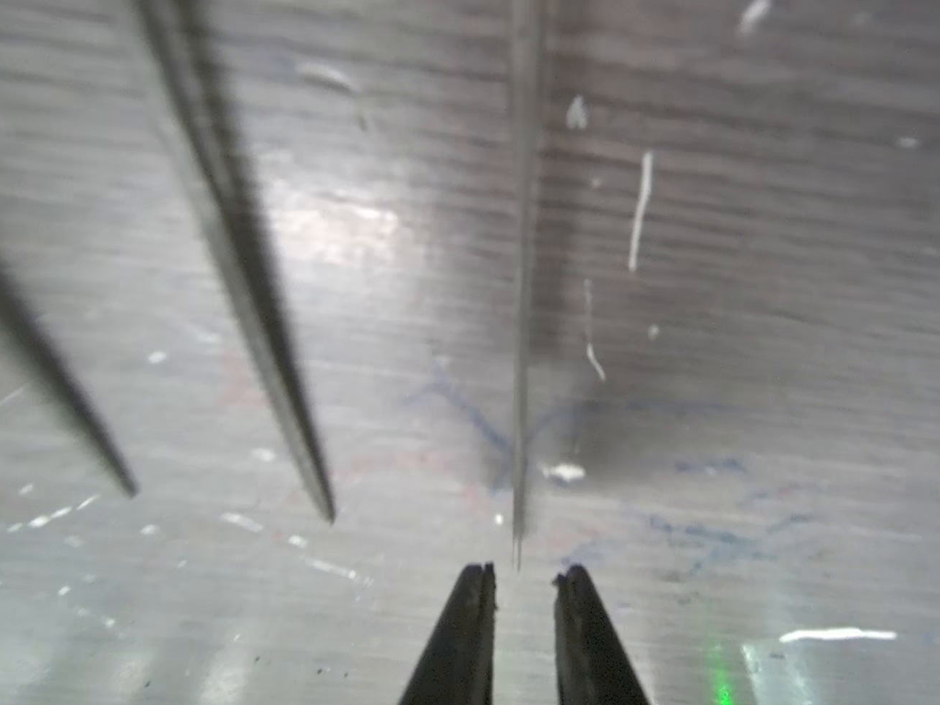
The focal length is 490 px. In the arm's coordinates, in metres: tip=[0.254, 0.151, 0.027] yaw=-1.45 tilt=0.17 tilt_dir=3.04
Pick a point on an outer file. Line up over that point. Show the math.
Outer file: at (524, 174)
Going straight down, the gripper lands at: (539, 505)
Gap right in the image ≈ -0.003 m
Gap up in the image ≈ 0.073 m
Image right, in the arm's axes = (cos(yaw), sin(yaw)) = (cos(-1.45), sin(-1.45)) = (0.121, -0.993)
Image up, in the arm's axes = (-sin(yaw), cos(yaw)) = (0.993, 0.121)
Move = gap right * image right + gap up * image up = -0.003 * (0.121, -0.993) + 0.073 * (0.993, 0.121) = (0.072, 0.012) m
New position = tip + move = (0.254, 0.151) + (0.072, 0.012) = (0.326, 0.163) m
Length of the move = sqrt(0.072^2 + 0.012^2) = 0.073 m
Lined up to begin with (within 0.02 m)? 0.073 >= 0.02, so no
